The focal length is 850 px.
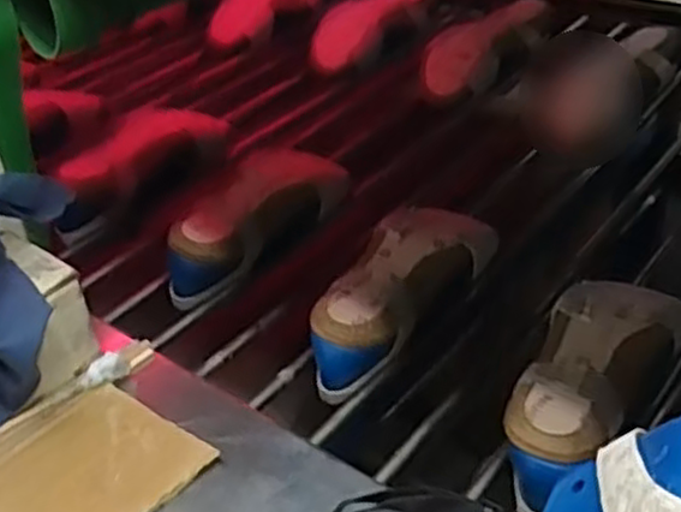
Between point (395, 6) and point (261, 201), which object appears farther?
point (395, 6)

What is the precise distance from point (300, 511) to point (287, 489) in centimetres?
2.0

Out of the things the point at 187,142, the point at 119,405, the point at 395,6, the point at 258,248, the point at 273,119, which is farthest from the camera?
the point at 395,6

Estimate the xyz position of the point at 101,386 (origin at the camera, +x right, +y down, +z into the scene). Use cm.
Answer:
(-18.4, 10.0, 65.5)

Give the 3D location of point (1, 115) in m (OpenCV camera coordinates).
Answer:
(-0.281, -0.116, 0.706)

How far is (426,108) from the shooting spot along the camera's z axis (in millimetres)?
1100

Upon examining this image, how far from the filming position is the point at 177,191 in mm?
1000

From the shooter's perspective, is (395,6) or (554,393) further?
(395,6)

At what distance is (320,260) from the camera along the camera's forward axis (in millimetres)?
928

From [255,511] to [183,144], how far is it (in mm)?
562

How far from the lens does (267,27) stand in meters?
1.35

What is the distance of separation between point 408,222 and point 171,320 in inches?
9.75

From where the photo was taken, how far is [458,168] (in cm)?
101.4

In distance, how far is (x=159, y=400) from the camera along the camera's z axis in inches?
26.79

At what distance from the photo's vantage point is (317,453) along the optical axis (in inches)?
23.67

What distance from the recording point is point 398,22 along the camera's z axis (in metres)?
1.27

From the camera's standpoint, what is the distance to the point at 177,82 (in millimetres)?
1263

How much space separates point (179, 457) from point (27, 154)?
315 millimetres

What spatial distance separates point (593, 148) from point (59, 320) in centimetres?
68.9

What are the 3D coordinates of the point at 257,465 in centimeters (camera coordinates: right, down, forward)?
(-5.7, 14.5, 59.0)

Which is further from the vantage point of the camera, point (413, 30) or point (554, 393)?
point (413, 30)

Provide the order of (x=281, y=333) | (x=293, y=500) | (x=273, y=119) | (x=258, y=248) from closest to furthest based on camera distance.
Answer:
(x=293, y=500), (x=258, y=248), (x=281, y=333), (x=273, y=119)

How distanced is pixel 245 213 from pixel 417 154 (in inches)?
11.28
